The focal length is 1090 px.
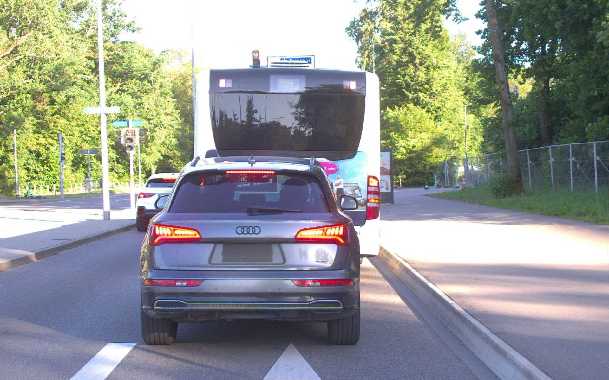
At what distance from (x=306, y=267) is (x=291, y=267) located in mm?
120

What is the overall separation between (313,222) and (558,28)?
119 feet

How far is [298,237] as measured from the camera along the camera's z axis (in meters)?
8.70

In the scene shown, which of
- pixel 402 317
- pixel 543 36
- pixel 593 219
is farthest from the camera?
pixel 543 36

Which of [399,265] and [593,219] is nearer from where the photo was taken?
[399,265]

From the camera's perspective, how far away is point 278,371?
836 cm

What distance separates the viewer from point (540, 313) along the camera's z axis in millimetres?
10187

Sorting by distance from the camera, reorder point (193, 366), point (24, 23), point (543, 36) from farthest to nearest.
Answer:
1. point (24, 23)
2. point (543, 36)
3. point (193, 366)

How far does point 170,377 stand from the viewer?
8.03 meters

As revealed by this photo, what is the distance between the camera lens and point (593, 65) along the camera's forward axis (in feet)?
123

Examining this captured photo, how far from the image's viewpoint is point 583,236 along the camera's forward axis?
65.7ft

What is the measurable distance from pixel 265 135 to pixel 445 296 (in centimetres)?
376

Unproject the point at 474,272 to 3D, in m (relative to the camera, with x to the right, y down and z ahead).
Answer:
(2.24, 1.12, 14.16)

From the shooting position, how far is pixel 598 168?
136 feet

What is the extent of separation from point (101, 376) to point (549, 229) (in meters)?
15.9

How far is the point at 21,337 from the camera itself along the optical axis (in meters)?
9.91

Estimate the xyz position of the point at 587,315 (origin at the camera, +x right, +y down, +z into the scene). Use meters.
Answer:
(2.61, 1.18, 9.95)

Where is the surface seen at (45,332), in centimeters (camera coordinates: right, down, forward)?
(-240, 137, 1019)

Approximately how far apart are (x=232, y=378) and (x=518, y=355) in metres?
2.14

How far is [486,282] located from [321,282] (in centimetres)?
476

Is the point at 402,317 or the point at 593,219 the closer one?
the point at 402,317

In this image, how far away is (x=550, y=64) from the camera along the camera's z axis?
1892 inches

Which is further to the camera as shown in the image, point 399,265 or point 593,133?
point 593,133
